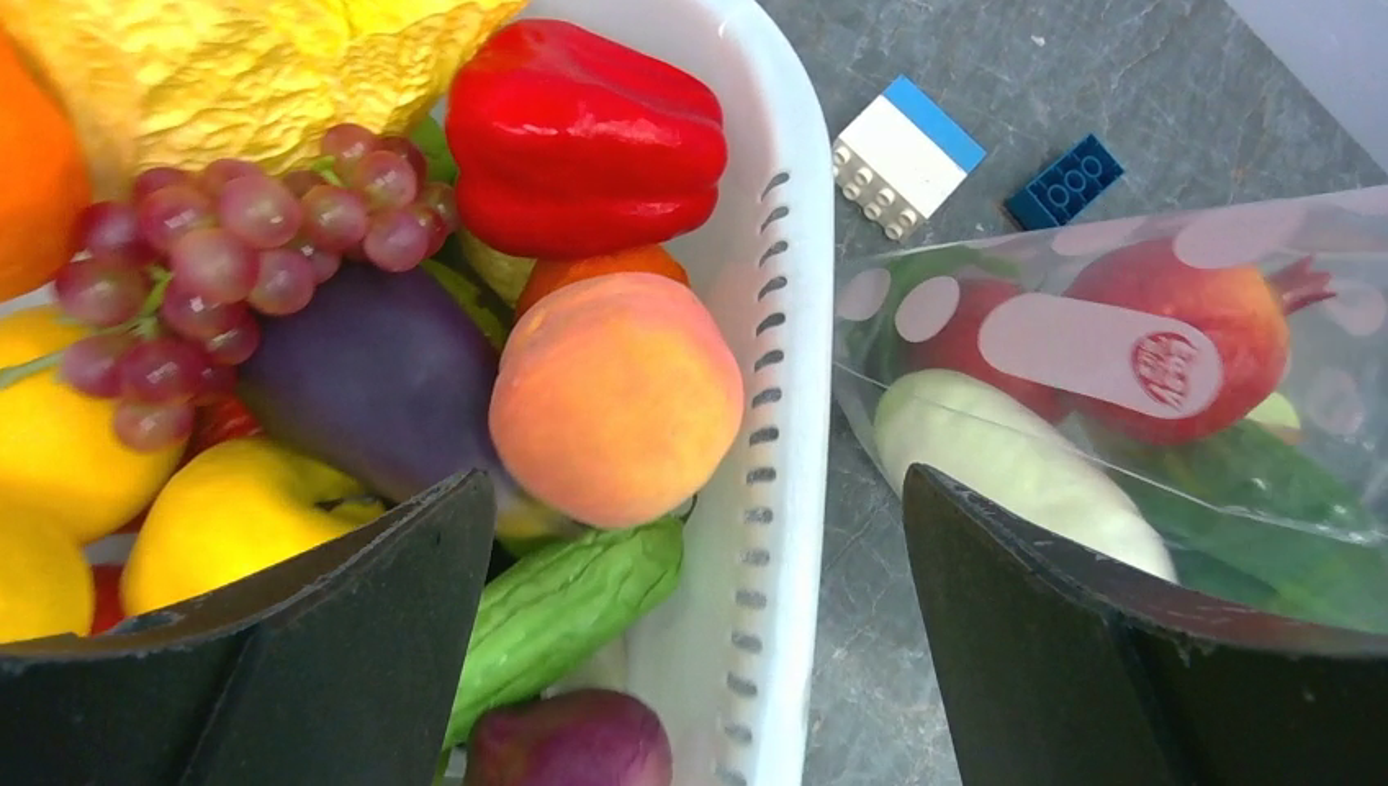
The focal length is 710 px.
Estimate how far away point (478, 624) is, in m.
0.224
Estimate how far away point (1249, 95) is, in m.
0.471
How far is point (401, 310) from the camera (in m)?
0.220
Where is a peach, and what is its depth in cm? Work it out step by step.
Pixel: (614, 418)
Opposite edges: (501, 456), (725, 344)
Span in pixels = √((725 - 501)² + (456 - 344)²) = 250 px
Actual span ≈ 7.0 cm
Depth = focal length × actual span / span in pixels = 710 × 7.0 / 250 = 19.9 cm
